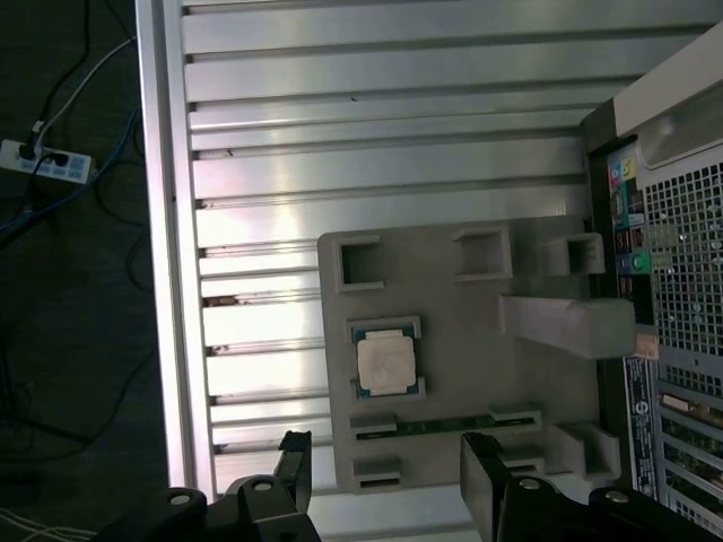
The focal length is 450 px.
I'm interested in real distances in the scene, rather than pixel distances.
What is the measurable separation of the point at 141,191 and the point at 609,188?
1.131 metres

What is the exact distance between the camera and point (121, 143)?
116.1 cm

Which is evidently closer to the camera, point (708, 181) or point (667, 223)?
point (708, 181)

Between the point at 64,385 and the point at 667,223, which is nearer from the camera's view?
the point at 667,223

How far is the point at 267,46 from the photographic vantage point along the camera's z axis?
0.361 meters

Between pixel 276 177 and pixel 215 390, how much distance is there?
0.178m

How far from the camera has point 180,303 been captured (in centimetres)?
36.1

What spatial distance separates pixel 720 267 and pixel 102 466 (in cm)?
136.5

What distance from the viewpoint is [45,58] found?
116.0 cm

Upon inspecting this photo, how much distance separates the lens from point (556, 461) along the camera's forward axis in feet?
1.144

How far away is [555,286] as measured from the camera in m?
0.360

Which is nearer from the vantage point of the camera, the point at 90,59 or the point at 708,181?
the point at 708,181

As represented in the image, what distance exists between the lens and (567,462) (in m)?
0.336

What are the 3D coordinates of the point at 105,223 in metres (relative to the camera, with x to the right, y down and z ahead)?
(-0.668, -0.140, 1.157)

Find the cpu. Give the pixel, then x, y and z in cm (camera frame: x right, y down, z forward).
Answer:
(388, 363), at (2.0, 6.6, 34.1)

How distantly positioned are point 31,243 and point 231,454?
1119mm

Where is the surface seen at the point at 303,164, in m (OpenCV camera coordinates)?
(-0.047, -0.091, 0.361)

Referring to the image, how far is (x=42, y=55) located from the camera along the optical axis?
116.0 centimetres
